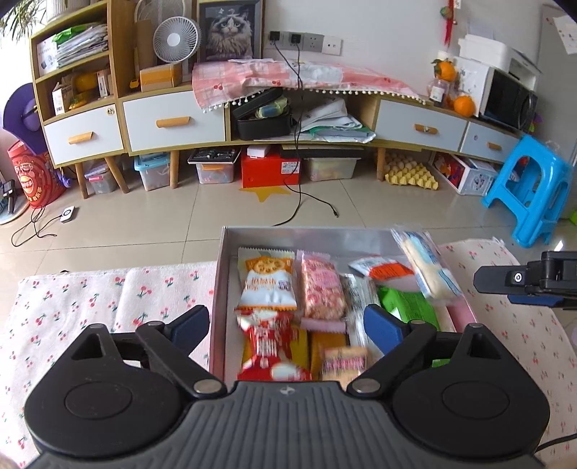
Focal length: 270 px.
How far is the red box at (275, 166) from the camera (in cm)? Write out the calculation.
Physical size ≈ 22.4 cm
Opposite edges: (241, 168), (301, 165)
Size in the image = √((301 - 241)² + (168 - 165)²) = 60 px
Depth = focal length · physical size / size in the image = 270 · 22.4 / 60 = 100.8 cm
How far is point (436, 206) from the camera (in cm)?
103.0
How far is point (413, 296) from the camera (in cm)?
23.2
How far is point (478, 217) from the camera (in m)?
1.017
